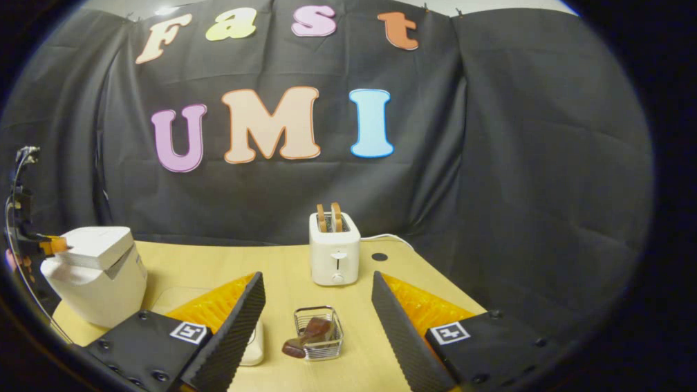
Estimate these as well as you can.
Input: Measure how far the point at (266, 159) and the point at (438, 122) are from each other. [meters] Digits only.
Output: 0.737
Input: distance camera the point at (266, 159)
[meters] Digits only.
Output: 0.771
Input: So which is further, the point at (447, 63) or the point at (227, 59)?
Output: point at (447, 63)
